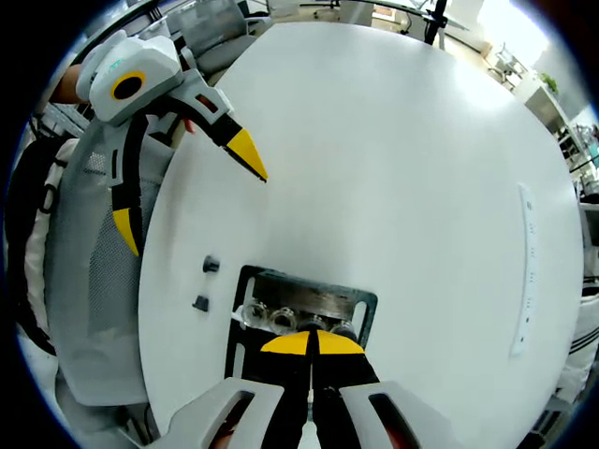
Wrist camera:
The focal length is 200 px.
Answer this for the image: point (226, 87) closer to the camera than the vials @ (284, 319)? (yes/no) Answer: No.
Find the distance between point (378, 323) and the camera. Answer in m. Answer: 0.180
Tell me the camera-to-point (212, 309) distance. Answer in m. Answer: 0.191
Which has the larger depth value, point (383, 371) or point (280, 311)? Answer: point (383, 371)
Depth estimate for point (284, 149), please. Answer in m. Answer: 0.216
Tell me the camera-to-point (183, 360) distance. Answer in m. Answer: 0.182
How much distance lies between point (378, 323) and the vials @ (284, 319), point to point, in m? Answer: 0.100
